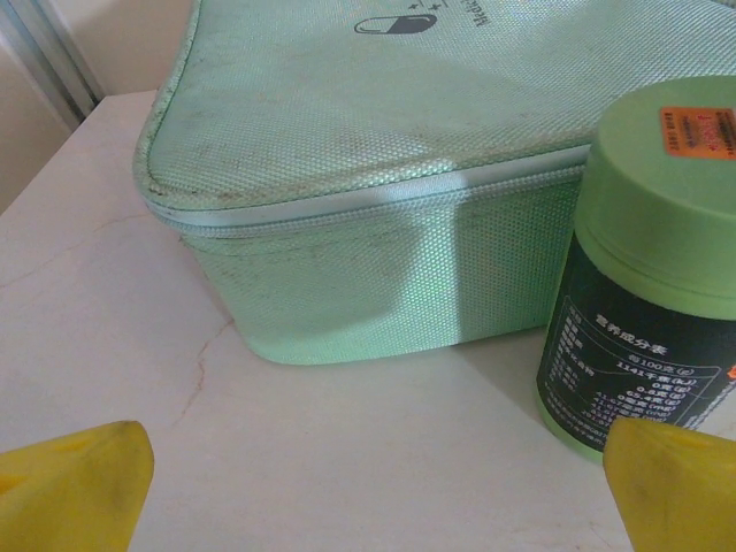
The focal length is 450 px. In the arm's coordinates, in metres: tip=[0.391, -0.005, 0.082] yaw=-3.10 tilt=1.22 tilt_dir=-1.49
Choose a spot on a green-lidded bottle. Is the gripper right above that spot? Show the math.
Green-lidded bottle: at (656, 277)
Going straight down, the gripper lands at: (402, 536)
Error right in the image: about 0.059 m
Error up in the image: about 0.023 m
Image right, in the arm's axes = (cos(yaw), sin(yaw)) = (cos(-3.10), sin(-3.10)) = (-0.999, -0.042)
Image up, in the arm's axes = (-sin(yaw), cos(yaw)) = (0.042, -0.999)
Move = error right * image right + error up * image up = 0.059 * (-0.999, -0.042) + 0.023 * (0.042, -0.999) = (-0.058, -0.025) m
Target = tip + move = (0.391, -0.005) + (-0.058, -0.025) = (0.333, -0.030) m
Distance to move = sqrt((-0.058)^2 + (-0.025)^2) = 0.063 m
Lined up (within 0.02 m)? 0.063 >= 0.02, so no
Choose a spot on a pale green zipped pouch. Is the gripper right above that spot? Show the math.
Pale green zipped pouch: at (380, 173)
Going straight down, the gripper lands at: (402, 536)
Error right in the image: about 0.005 m (measured in the arm's xy plane; from this camera angle, the point appears left of the landing spot)
Error up in the image: about 0.064 m
Image right, in the arm's axes = (cos(yaw), sin(yaw)) = (cos(-3.10), sin(-3.10)) = (-0.999, -0.042)
Image up, in the arm's axes = (-sin(yaw), cos(yaw)) = (0.042, -0.999)
Move = error right * image right + error up * image up = 0.005 * (-0.999, -0.042) + 0.064 * (0.042, -0.999) = (-0.002, -0.064) m
Target = tip + move = (0.391, -0.005) + (-0.002, -0.064) = (0.389, -0.069) m
Distance to move = sqrt((-0.002)^2 + (-0.064)^2) = 0.064 m
Lined up (within 0.02 m)? 0.064 >= 0.02, so no
